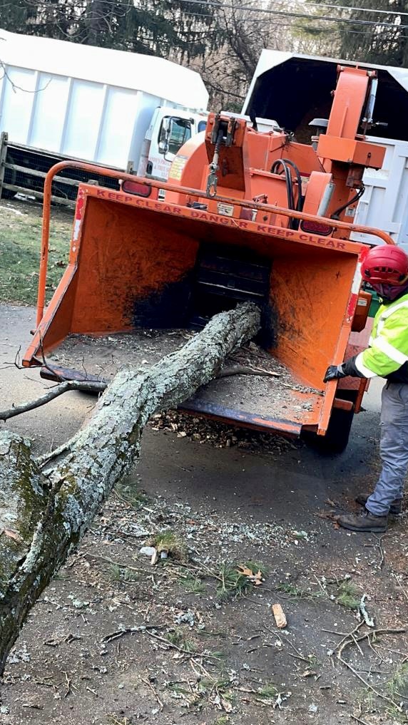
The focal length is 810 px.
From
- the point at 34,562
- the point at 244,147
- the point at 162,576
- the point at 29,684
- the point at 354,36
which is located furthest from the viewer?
the point at 354,36

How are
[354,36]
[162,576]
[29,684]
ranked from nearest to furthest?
1. [29,684]
2. [162,576]
3. [354,36]

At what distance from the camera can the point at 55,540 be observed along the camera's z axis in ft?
8.81

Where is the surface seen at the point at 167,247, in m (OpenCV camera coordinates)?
(-0.26, -0.82, 5.94)

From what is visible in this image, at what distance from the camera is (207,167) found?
644 cm

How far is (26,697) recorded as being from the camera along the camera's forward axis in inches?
112

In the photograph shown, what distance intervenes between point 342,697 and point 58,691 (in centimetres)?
113

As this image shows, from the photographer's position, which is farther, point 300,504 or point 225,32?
point 225,32

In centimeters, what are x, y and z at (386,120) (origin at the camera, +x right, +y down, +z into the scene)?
(225, -299, 1018)

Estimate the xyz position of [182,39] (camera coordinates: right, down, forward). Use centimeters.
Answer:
(-72, -1093, 2836)

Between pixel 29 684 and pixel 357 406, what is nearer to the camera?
pixel 29 684

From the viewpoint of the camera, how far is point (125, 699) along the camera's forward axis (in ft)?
9.63

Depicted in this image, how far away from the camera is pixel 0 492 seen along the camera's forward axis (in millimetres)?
2582

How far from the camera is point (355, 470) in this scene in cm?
588

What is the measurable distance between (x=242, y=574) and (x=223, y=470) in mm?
1341

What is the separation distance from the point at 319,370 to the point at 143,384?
63.3 inches

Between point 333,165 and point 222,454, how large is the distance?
2.59m

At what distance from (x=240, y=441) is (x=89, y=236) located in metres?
1.80

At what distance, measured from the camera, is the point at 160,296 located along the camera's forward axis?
6091 millimetres

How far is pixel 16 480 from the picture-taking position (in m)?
2.71

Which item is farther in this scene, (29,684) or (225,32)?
(225,32)

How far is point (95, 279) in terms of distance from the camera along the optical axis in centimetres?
551

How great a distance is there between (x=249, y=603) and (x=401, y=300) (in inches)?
76.9
